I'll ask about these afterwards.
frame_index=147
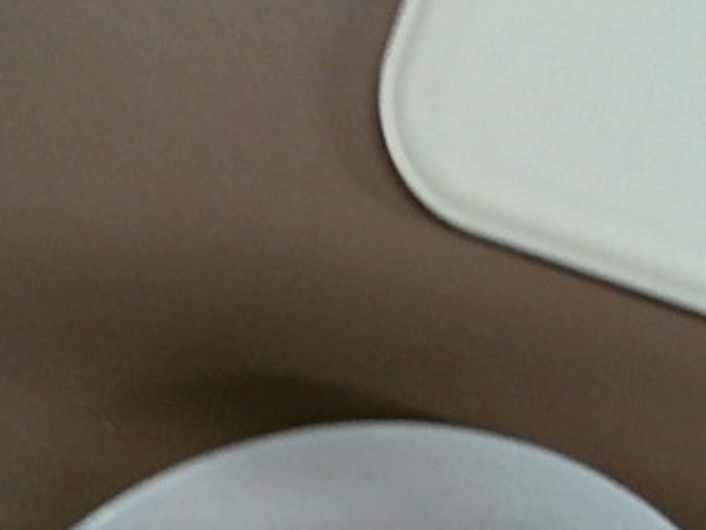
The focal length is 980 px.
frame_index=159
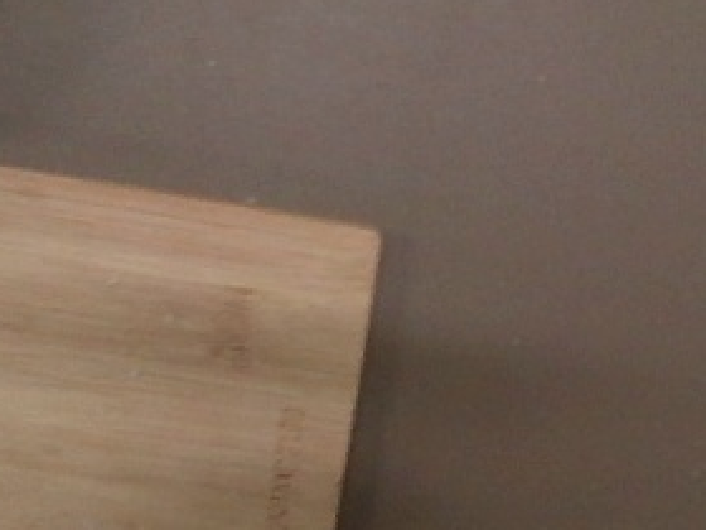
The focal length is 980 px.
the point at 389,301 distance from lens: 0.441 m.
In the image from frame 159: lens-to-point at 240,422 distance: 0.431 m.
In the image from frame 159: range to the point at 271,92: 0.429 m.
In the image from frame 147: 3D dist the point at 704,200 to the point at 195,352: 0.142 m.
